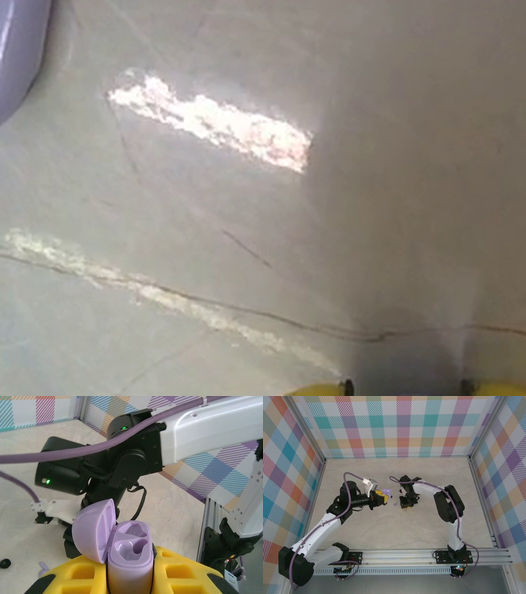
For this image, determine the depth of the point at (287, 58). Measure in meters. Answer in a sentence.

The z-distance from the camera to the point at (287, 58) is 0.077 m.

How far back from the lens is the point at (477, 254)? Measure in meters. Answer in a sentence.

The distance from the camera to the point at (477, 254) is 0.080 m.

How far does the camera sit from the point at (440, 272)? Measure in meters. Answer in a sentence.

The camera sees the point at (440, 272) at a depth of 0.083 m.

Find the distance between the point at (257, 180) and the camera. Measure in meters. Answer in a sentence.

From where the picture was taken, the point at (257, 180) is about 0.087 m away.

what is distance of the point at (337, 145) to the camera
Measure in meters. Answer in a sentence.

The point at (337, 145) appears at a camera distance of 0.080 m.

